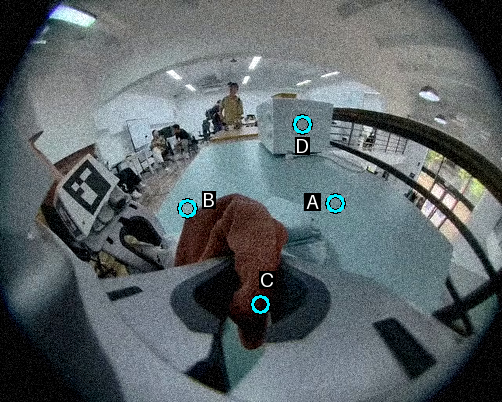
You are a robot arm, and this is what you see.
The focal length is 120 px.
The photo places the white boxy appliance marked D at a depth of 18 inches.
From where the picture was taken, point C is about 2 inches away.
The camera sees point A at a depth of 10 inches.
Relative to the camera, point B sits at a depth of 12 inches.
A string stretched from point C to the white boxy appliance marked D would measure 23 inches.
